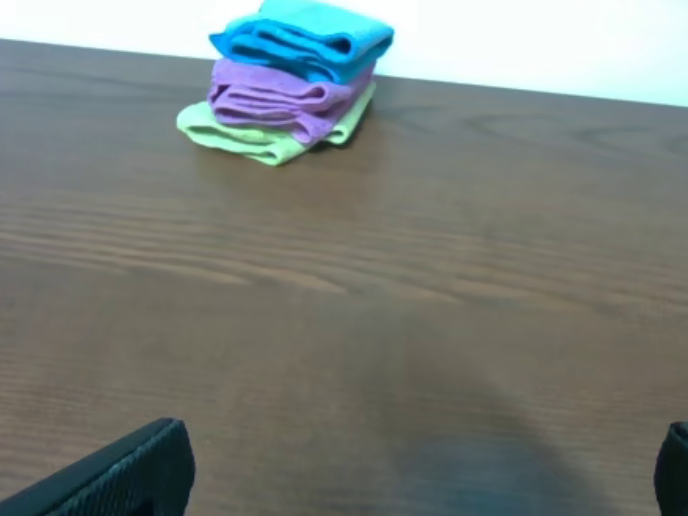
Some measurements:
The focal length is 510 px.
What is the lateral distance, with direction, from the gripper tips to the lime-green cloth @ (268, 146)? left: 12.5 cm
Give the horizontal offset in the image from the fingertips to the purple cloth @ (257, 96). left: 13.1 cm
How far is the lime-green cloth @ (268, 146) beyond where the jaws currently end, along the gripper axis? around 34.9 cm
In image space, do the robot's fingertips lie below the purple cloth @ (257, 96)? yes
